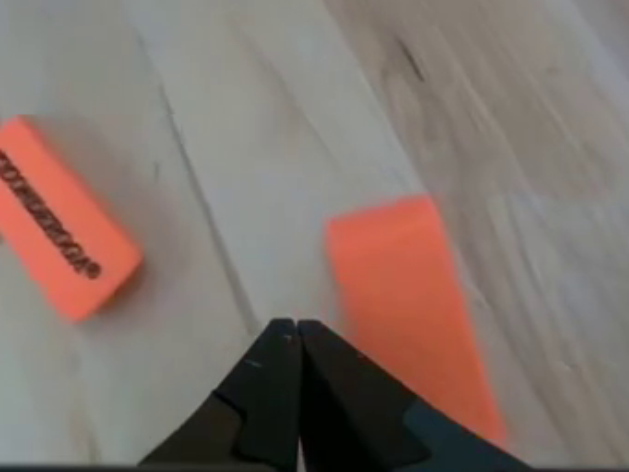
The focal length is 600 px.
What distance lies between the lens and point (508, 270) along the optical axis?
0.121 meters

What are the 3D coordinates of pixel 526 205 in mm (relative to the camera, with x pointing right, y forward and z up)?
(41, 123, 6)

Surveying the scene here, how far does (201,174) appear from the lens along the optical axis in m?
0.137

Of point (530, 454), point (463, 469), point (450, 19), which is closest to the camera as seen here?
point (463, 469)

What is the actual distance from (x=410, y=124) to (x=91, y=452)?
0.325 feet

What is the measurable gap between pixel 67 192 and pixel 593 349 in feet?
0.364

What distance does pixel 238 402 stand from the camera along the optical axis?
2.84 inches

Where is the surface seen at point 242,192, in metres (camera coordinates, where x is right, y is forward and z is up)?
(-0.016, 0.134, 0.010)

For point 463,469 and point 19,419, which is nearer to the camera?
point 463,469

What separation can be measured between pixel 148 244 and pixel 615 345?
9.6 cm

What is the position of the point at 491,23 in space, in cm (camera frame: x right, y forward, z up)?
(3.7, 13.3, 4.5)

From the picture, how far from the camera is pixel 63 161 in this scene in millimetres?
137

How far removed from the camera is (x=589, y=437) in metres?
0.112

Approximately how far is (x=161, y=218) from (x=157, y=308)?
21 mm

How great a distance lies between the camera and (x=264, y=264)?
12.9 cm

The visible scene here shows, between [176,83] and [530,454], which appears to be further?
[176,83]

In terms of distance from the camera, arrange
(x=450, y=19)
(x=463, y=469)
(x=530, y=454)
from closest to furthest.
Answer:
(x=463, y=469) → (x=530, y=454) → (x=450, y=19)

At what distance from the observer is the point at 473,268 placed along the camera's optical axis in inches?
4.81

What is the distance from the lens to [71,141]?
14.5cm

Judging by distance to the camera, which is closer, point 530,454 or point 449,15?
point 530,454

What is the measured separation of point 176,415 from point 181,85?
0.077 meters

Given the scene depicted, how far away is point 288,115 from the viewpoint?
13.6 centimetres

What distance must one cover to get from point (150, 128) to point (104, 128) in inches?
0.50
